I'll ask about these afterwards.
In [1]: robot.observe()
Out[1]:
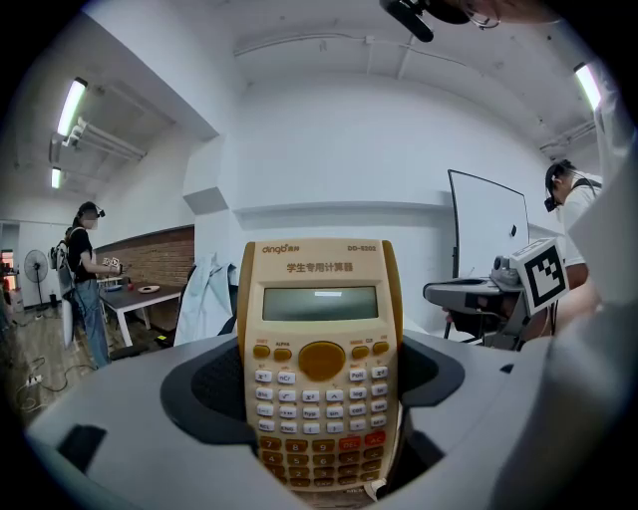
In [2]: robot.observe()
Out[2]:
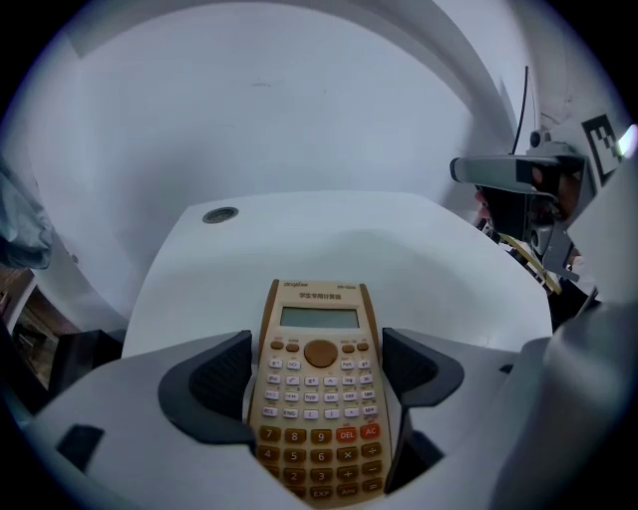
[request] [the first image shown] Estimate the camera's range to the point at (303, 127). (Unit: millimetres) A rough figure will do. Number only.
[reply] 1067
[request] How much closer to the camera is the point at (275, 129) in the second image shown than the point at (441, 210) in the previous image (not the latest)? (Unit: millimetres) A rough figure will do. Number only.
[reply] 761
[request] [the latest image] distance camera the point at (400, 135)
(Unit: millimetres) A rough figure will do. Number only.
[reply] 485
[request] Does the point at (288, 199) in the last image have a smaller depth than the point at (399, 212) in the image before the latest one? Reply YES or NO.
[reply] YES
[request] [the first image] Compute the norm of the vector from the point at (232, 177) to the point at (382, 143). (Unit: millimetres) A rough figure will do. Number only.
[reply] 1280
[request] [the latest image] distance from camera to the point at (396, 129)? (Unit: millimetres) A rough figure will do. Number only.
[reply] 463
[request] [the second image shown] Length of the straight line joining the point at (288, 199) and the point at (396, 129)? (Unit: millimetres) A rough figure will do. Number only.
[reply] 547
